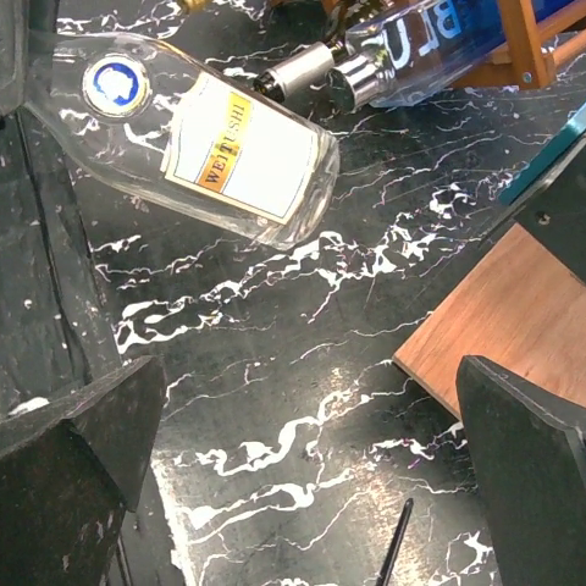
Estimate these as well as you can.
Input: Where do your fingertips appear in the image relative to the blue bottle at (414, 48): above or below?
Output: Below
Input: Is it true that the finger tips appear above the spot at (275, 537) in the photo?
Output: Yes
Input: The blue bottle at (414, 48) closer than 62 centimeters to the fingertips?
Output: Yes
